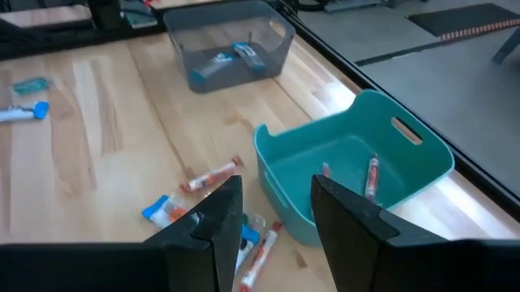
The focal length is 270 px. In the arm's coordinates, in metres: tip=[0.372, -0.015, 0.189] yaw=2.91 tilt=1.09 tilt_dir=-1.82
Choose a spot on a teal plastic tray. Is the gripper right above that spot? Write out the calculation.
Teal plastic tray: at (338, 140)
Where the gripper would land: below the image
Error right in the image ≈ 0.112 m
Error up in the image ≈ 0.201 m
Image right, in the arm's axes = (cos(yaw), sin(yaw)) = (cos(2.91), sin(2.91)) = (-0.973, 0.230)
Image up, in the arm's axes = (-sin(yaw), cos(yaw)) = (-0.230, -0.973)
Move = error right × image right + error up × image up = 0.112 × (-0.973, 0.230) + 0.201 × (-0.230, -0.973) = (-0.155, -0.170) m
New position = tip + move = (0.372, -0.015) + (-0.155, -0.170) = (0.217, -0.185) m
Distance to move = √((-0.155)² + (-0.170)²) = 0.230 m
Lined up (within 0.02 m)? 0.230 ≥ 0.02, so no
